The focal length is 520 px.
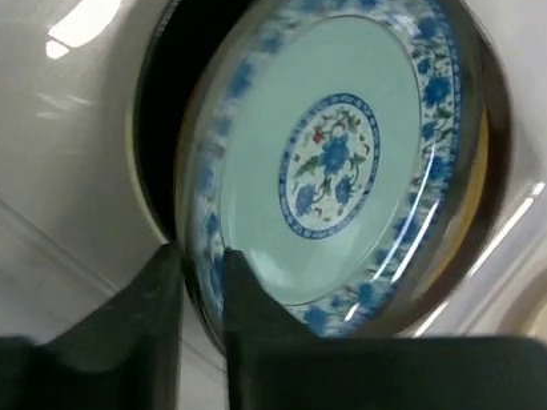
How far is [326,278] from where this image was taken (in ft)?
0.705

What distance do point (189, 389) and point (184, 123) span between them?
14.1cm

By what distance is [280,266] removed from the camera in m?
0.197

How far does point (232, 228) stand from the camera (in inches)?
6.89

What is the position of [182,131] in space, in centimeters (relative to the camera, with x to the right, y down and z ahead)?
(-3.0, -2.4, 16.9)

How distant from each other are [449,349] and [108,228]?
19.1 cm

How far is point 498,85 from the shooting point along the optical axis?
0.747 ft

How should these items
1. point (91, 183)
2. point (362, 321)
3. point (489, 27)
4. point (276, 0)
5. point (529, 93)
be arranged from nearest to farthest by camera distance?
1. point (276, 0)
2. point (91, 183)
3. point (362, 321)
4. point (489, 27)
5. point (529, 93)

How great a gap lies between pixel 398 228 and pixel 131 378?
182 mm

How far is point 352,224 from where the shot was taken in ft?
0.708

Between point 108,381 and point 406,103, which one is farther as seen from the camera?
point 406,103

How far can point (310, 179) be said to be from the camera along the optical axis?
0.642 ft

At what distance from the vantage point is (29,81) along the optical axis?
18.2 centimetres

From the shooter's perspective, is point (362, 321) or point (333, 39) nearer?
point (333, 39)

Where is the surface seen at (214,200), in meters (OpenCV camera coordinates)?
(-0.019, -0.002, 0.165)

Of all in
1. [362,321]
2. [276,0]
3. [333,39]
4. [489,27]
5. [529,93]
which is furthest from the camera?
[529,93]

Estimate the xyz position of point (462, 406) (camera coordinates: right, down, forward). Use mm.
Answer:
(12, 13, 34)

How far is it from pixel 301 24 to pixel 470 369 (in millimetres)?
150

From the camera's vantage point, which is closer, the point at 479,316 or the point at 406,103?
the point at 406,103

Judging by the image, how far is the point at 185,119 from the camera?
169 millimetres

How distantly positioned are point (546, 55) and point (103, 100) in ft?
0.792

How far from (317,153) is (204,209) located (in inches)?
2.10

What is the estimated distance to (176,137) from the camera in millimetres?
174
